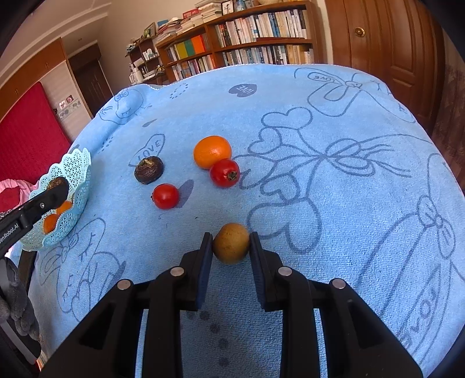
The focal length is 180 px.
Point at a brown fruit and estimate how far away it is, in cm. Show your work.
Location: (231, 240)
Edge pixels: (231, 223), (231, 264)
Apparent span = 264 − 223 = 41 px
Real span ≈ 2.7 cm
Depth = focal length × real span / apparent span = 180 × 2.7 / 41 = 11.9 cm
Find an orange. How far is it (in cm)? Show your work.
Location: (214, 149)
Edge pixels: (194, 160), (228, 142)
Apparent span = √((228 − 194)² + (160 − 142)²) = 38 px
Real span ≈ 4.1 cm
Depth = focal length × real span / apparent span = 180 × 4.1 / 38 = 19.4 cm
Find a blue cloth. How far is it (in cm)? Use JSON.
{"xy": [346, 188], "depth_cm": 14.2}
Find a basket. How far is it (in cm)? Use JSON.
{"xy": [80, 160], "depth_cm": 25.3}
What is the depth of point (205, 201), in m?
0.172
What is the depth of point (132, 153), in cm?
27.3
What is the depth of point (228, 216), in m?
0.154
